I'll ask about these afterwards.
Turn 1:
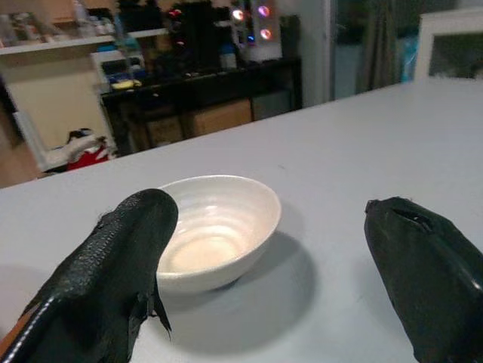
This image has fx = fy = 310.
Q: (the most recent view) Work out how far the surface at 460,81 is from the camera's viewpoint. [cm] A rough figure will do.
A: It's 91 cm away.
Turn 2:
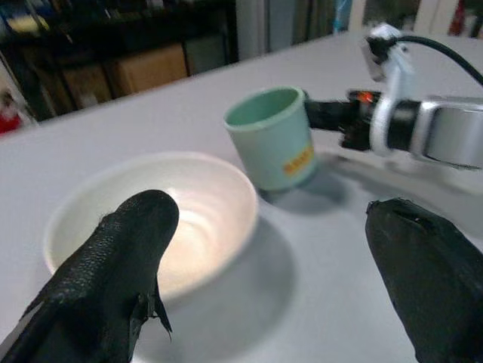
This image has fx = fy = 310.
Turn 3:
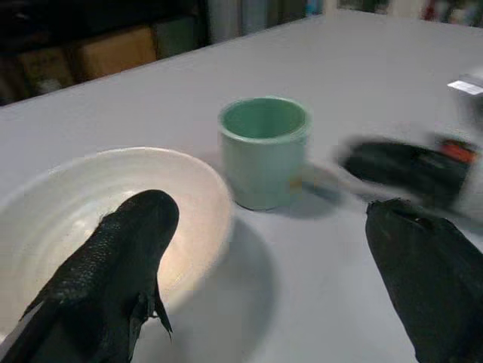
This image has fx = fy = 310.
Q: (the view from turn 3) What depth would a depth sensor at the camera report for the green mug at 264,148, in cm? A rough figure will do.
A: That's 24 cm.
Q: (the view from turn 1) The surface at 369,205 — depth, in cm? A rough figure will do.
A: It's 10 cm away.
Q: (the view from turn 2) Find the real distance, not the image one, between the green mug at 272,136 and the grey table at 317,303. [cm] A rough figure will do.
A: It's about 14 cm.
